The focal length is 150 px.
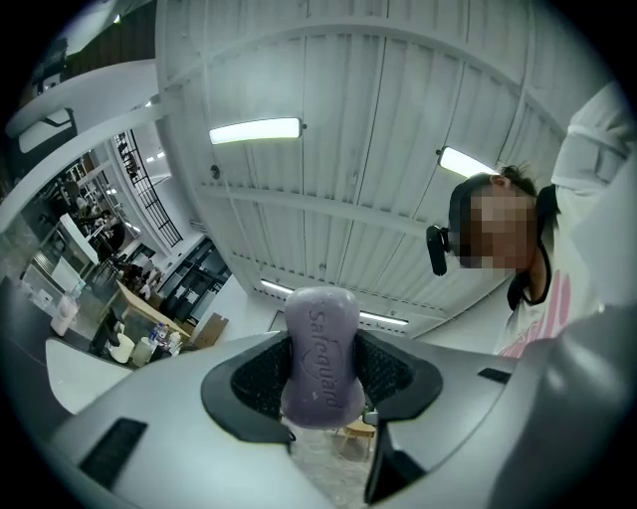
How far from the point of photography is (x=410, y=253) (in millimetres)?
2060

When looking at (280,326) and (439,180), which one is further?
(280,326)

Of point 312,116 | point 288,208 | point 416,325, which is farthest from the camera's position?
point 416,325

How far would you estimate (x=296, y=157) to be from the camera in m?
1.570

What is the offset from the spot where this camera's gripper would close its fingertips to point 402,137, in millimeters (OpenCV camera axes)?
(766, -1199, 1009)

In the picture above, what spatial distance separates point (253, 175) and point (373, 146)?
1618mm

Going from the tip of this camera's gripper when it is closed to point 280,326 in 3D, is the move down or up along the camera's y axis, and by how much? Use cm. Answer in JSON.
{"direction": "down", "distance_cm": 222.7}

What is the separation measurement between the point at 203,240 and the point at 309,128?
8214 millimetres

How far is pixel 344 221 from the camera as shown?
2.030m

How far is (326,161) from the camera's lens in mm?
1513

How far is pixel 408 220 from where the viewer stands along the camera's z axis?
1.670 metres

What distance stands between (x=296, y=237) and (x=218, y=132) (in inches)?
72.94

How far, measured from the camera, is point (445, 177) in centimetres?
120.9

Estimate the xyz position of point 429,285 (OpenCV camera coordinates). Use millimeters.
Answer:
(1992, 541, 2423)

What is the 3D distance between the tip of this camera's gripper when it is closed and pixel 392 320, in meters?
3.484

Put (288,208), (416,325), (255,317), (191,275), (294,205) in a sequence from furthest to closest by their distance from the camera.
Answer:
1. (191,275)
2. (255,317)
3. (416,325)
4. (288,208)
5. (294,205)

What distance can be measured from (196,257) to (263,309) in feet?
15.341

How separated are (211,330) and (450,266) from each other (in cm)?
613.1

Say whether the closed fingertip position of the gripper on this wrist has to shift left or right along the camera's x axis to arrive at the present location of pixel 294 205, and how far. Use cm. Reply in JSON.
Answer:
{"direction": "left", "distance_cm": 36.1}

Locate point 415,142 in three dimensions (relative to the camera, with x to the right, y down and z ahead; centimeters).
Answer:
(90.2, -110.4, 110.5)

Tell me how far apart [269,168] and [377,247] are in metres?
1.885

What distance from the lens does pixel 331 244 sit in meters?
2.418

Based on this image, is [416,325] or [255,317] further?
[255,317]

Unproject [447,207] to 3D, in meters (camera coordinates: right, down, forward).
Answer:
(1.461, -0.578, 1.410)

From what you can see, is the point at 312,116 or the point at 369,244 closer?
the point at 312,116

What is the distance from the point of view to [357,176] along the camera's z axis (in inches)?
60.75

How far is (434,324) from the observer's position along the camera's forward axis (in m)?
3.093
